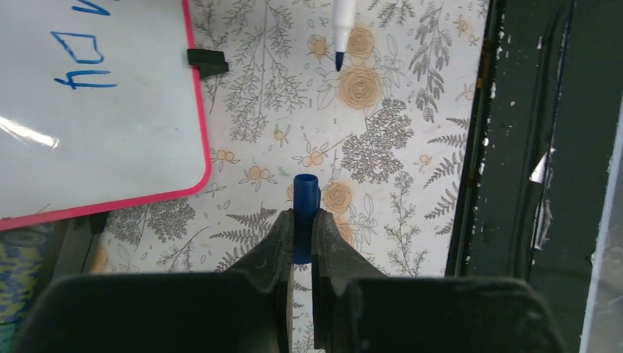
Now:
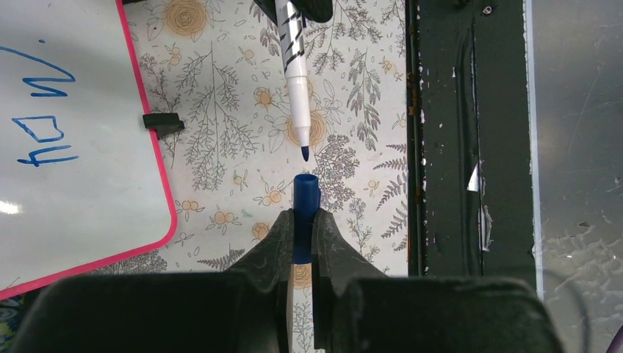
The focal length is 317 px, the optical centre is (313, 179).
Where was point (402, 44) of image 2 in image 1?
[484, 2]
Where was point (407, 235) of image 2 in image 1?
[453, 220]
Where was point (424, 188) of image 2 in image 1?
[480, 171]
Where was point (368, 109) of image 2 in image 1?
[432, 74]
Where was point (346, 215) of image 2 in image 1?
[390, 188]
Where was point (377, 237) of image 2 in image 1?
[420, 217]
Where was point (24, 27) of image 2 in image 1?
out of view
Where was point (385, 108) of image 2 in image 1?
[452, 76]
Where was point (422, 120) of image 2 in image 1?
[492, 95]
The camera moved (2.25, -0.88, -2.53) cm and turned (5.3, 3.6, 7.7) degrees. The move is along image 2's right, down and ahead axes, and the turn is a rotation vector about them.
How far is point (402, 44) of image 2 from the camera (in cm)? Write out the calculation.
Match in image 1: (484, 2)
Lens distortion: small
With the camera's turn undone = (484, 2) rotated by (-5.3, -3.6, -7.7) degrees = (431, 25)
Shift in x = 431 - 402 = 29 px
Pixels from centre = 431 - 313 = 118 px
Depth = (focal length * move right - pixels from centre * move ahead) / shift = (317 * 2.25 - 118 * (-2.53)) / 29 = (713.25 - (-298.54)) / 29 = 1011.79 / 29 = 34.9 cm
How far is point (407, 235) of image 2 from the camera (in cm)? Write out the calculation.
Match in image 1: (453, 220)
Lens distortion: small
With the camera's turn undone = (453, 220) rotated by (-5.3, -3.6, -7.7) degrees = (438, 231)
Shift in x = 438 - 407 = 31 px
Pixels from centre = 438 - 313 = 125 px
Depth = (focal length * move right - pixels from centre * move ahead) / shift = (317 * 2.25 - 125 * (-2.53)) / 31 = (713.25 - (-316.25)) / 31 = 1029.5 / 31 = 33.2 cm
